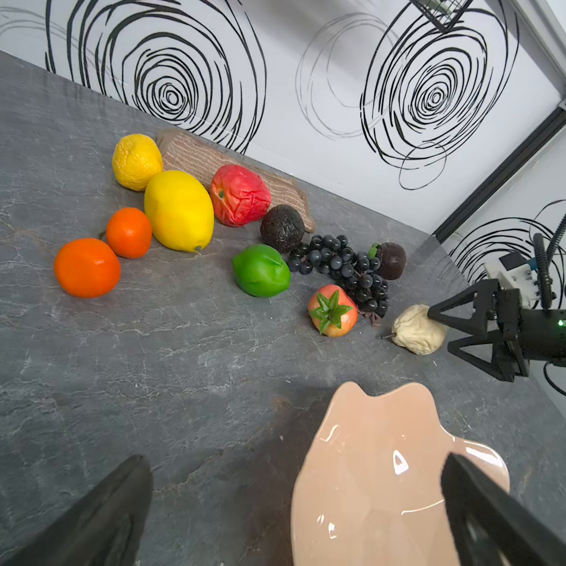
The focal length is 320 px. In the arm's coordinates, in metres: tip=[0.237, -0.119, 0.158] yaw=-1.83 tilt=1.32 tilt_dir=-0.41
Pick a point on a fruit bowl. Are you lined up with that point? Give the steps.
Fruit bowl: at (369, 511)
Going straight down, the gripper lands at: (160, 560)
Gap right in the image ≈ 0.158 m
Gap up in the image ≈ 0.039 m
Image right, in the arm's axes = (cos(yaw), sin(yaw)) = (cos(-1.83), sin(-1.83)) = (-0.256, -0.967)
Image up, in the arm's axes = (-sin(yaw), cos(yaw)) = (0.967, -0.256)
Move = gap right × image right + gap up × image up = 0.158 × (-0.256, -0.967) + 0.039 × (0.967, -0.256) = (-0.003, -0.163) m
Target = tip + move = (0.237, -0.119) + (-0.003, -0.163) = (0.234, -0.282) m
Length of the move = √((-0.003)² + (-0.163)²) = 0.163 m
Lined up (within 0.02 m)? 0.163 ≥ 0.02, so no
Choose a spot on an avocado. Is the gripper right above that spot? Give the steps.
Avocado: at (284, 225)
Going straight down, the gripper lands at: (160, 560)
Gap right in the image ≈ 0.049 m
Gap up in the image ≈ 0.312 m
Image right, in the arm's axes = (cos(yaw), sin(yaw)) = (cos(-1.83), sin(-1.83)) = (-0.256, -0.967)
Image up, in the arm's axes = (-sin(yaw), cos(yaw)) = (0.967, -0.256)
Move = gap right × image right + gap up × image up = 0.049 × (-0.256, -0.967) + 0.312 × (0.967, -0.256) = (0.289, -0.127) m
Target = tip + move = (0.237, -0.119) + (0.289, -0.127) = (0.526, -0.246) m
Length of the move = √(0.289² + (-0.127)²) = 0.316 m
Lined up (within 0.02 m)? 0.316 ≥ 0.02, so no
